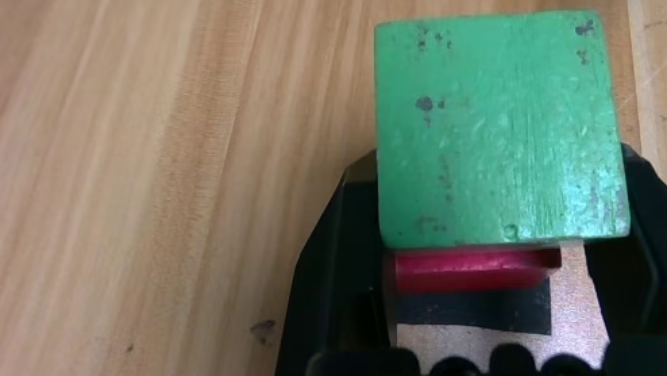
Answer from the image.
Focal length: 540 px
Width-wise, the green block comes in at 3.9 centimetres.
Measured from the camera, the green block is 8.6 centimetres away.
